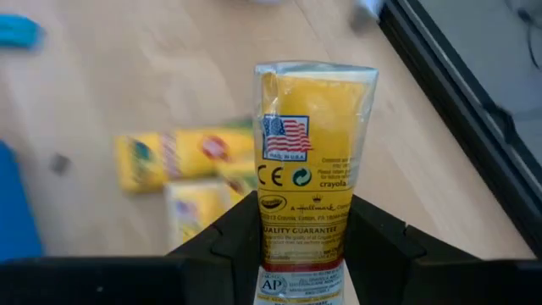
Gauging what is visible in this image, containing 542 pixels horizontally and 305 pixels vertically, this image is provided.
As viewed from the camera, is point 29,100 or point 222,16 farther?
point 222,16

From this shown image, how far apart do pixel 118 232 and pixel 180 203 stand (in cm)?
4.6

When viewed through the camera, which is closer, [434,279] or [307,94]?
[434,279]

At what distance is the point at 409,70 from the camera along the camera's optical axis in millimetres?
246

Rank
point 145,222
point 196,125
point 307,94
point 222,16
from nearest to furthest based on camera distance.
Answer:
point 307,94 < point 145,222 < point 196,125 < point 222,16

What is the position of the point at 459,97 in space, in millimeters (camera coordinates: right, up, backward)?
(154, 46, -224)

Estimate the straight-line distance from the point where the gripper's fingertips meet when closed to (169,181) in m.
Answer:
0.10

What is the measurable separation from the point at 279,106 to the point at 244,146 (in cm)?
11.4

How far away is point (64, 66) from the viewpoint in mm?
205

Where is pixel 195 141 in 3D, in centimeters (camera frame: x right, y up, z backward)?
(-5.1, 0.8, -18.1)

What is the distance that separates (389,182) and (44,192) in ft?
0.79

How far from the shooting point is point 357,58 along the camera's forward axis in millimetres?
242

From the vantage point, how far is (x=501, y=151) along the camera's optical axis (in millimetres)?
214

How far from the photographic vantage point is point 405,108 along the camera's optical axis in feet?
0.76

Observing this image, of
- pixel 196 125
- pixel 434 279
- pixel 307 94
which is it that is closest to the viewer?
pixel 434 279

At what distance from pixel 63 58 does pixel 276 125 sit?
21.7cm

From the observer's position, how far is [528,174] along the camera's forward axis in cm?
20.6

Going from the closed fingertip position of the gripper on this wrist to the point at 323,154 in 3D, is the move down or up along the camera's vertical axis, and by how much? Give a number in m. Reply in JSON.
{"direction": "up", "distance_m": 0.018}

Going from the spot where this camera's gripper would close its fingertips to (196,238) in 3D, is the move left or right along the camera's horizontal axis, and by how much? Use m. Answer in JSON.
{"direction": "left", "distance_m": 0.029}

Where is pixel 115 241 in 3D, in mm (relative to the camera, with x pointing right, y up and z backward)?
(-101, -56, -175)

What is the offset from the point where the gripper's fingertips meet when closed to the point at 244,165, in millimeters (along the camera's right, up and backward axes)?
(-29, 11, -73)

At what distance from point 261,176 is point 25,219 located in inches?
6.66

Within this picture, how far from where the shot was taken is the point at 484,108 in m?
0.23

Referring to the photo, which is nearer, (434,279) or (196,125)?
(434,279)

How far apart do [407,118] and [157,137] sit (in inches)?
7.74

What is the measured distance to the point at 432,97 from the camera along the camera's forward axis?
0.776 ft

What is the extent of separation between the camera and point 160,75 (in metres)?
0.21
